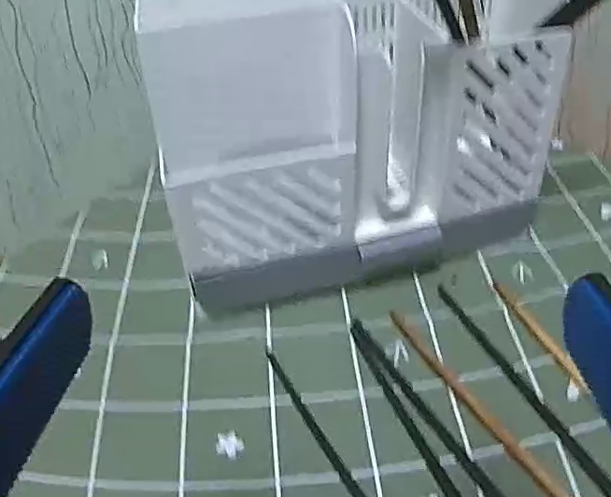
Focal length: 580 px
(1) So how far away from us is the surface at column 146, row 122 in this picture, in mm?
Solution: Around 758 mm.
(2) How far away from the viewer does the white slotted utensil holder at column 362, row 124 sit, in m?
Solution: 0.298 m.
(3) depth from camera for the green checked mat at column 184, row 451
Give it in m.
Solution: The camera is 0.288 m from the green checked mat at column 184, row 451.
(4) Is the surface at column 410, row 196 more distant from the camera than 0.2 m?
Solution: yes
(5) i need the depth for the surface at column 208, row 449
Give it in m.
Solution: Approximately 0.289 m.
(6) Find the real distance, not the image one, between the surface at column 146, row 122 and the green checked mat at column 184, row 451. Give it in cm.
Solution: I'd say 56.8 cm.
